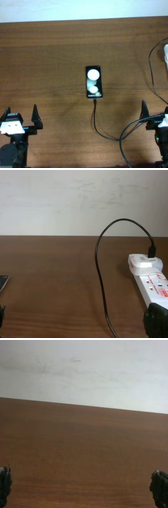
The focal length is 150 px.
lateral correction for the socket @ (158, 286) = right by 0.177 m
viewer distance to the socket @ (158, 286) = 0.320 m
